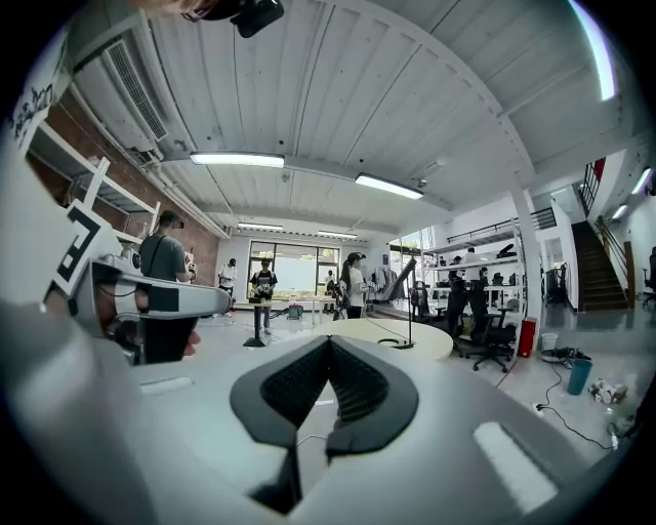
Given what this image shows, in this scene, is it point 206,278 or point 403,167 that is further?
point 206,278

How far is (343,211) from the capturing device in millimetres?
3253

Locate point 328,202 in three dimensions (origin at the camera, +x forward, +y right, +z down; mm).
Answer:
(2897, -39, -1157)

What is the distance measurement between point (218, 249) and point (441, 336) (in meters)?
5.366

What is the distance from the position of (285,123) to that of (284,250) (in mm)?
3591

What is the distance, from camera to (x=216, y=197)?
2.553 metres

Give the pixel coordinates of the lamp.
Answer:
[401,282]

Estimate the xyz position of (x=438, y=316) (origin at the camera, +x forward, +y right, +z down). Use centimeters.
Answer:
(206.7, 169.0, 85.8)

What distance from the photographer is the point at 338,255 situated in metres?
4.731

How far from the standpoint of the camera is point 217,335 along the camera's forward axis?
215.5cm

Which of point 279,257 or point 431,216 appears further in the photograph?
point 279,257

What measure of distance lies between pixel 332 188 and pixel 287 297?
10.975 ft

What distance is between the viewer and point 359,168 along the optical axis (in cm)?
192.3

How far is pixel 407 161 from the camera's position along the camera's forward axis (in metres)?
1.676

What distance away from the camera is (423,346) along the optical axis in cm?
67.0

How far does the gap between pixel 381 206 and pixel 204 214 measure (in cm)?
370.6

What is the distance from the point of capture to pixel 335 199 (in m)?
2.763

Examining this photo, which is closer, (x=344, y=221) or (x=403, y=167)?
(x=403, y=167)
